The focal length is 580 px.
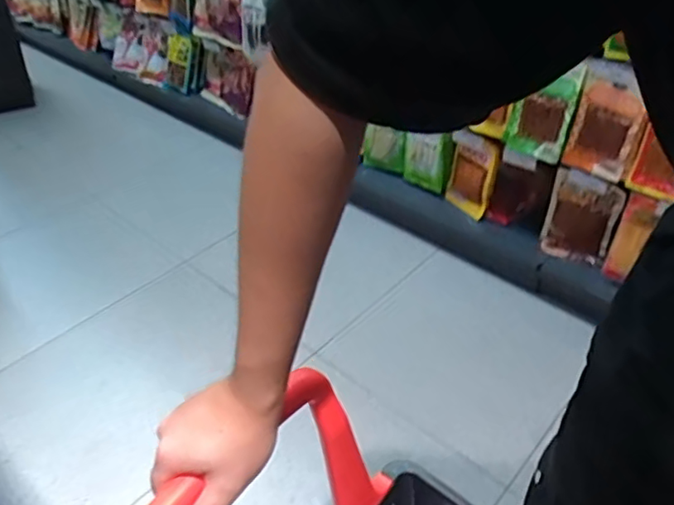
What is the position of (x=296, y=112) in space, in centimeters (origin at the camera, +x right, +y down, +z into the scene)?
(-2.2, -7.6, 31.5)

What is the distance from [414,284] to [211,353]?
2.340ft

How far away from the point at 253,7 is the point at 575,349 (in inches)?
69.08

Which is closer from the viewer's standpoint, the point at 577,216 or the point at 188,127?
the point at 577,216

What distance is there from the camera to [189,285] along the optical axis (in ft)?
6.628

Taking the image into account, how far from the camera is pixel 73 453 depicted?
4.824 ft

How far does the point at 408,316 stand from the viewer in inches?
75.16

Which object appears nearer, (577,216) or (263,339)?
(263,339)

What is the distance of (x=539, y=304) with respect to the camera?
182.9 centimetres

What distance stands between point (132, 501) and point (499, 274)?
1.287 metres

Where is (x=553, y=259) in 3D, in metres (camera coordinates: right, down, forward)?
(0.704, 0.023, 1.883)

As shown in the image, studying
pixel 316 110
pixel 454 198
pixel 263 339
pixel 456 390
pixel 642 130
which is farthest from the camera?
pixel 454 198

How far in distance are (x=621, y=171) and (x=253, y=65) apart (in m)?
1.632

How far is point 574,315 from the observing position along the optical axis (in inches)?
69.13

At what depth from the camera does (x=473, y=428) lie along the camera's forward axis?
5.145ft

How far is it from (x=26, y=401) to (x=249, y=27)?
1.674 metres

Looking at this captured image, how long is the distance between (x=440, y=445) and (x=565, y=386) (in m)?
0.385

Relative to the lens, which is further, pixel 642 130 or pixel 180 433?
pixel 642 130

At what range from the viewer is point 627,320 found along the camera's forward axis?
19.08 inches

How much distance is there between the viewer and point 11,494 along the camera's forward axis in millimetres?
1343

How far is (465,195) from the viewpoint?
2008 millimetres

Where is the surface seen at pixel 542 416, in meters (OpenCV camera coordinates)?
(0.548, 0.438, 1.544)

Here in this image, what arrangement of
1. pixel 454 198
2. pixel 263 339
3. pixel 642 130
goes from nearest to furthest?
pixel 263 339, pixel 642 130, pixel 454 198
